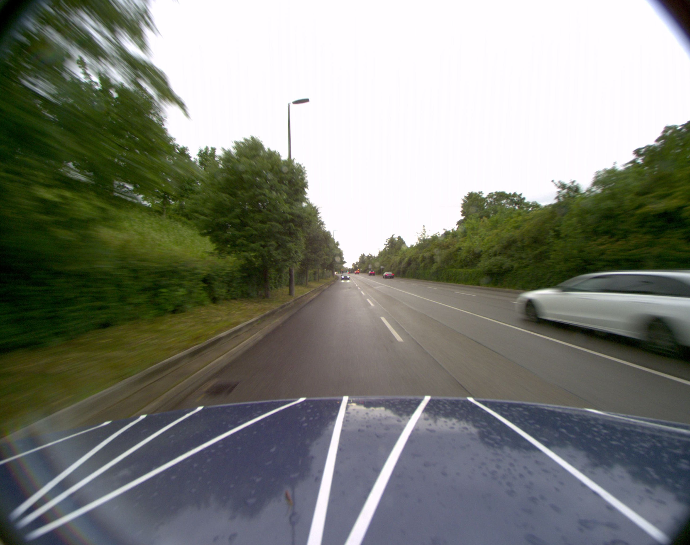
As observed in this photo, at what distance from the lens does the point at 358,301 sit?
1365cm

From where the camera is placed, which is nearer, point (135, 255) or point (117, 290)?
point (117, 290)

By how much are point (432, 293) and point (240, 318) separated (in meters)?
13.2

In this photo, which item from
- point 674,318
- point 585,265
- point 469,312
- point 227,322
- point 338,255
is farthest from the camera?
point 338,255

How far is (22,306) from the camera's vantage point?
309cm

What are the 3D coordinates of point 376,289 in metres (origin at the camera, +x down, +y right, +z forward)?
(1.29, 2.65, 21.73)

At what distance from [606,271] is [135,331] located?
16.7 meters

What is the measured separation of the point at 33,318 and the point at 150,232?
1389 centimetres

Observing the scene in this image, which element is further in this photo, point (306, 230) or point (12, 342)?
point (306, 230)

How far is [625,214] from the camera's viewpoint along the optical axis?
11.0m

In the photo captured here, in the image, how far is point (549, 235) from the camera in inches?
591

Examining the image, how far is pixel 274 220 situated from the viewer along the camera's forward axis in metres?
9.30

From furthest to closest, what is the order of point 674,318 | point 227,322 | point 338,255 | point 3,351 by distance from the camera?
point 338,255, point 227,322, point 674,318, point 3,351

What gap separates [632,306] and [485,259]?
16627 millimetres

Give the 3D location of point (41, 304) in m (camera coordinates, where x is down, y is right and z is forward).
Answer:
(0.40, -4.16, 3.30)

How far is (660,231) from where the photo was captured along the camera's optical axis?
9902 mm

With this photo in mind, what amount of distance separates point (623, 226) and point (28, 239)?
17.9 m

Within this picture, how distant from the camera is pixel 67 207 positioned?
9.19 ft

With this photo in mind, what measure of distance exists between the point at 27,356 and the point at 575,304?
986 centimetres

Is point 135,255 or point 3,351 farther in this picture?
point 135,255

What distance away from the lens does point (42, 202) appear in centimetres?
234

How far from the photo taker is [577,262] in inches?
467

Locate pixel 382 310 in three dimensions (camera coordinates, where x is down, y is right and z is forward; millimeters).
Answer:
(1497, 1509, 10140)
